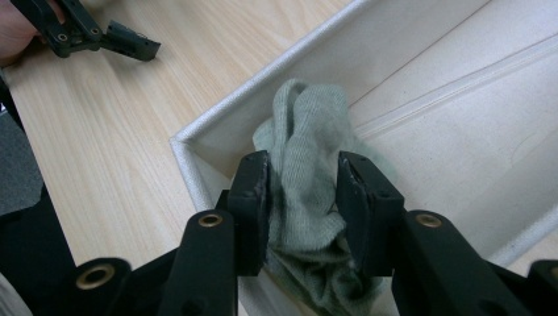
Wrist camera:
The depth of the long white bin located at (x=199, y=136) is 11.4 centimetres.
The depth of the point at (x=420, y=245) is 6.1 centimetres.
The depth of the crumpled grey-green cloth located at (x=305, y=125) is 9.4 centimetres.
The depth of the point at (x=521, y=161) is 18.3 centimetres.
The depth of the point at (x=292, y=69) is 11.8 centimetres.
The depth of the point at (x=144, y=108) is 24.4 centimetres.
